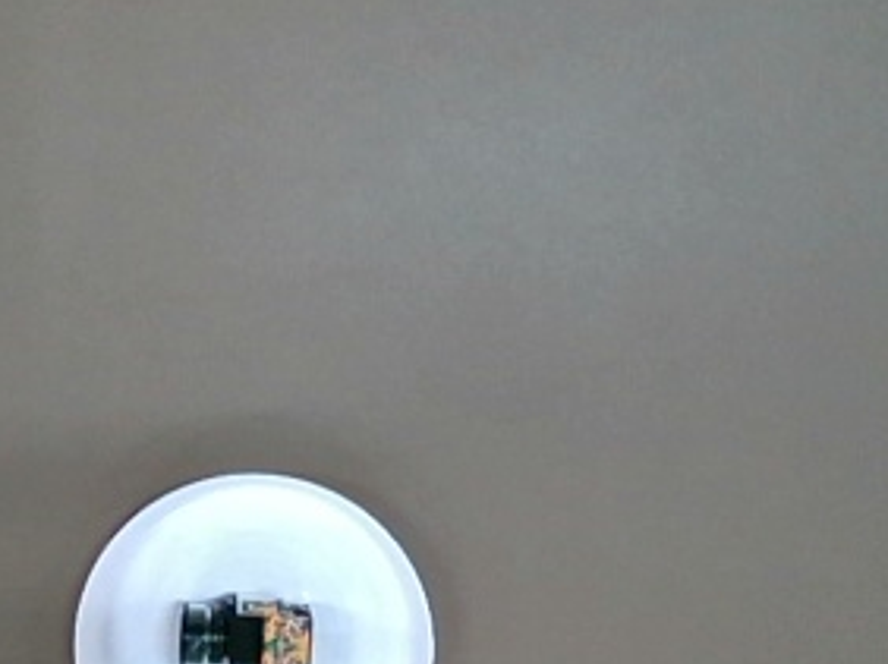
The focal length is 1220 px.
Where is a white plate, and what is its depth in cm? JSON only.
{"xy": [281, 536], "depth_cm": 63.1}
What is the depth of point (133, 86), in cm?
60.8
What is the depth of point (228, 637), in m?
0.623
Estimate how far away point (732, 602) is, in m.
0.638
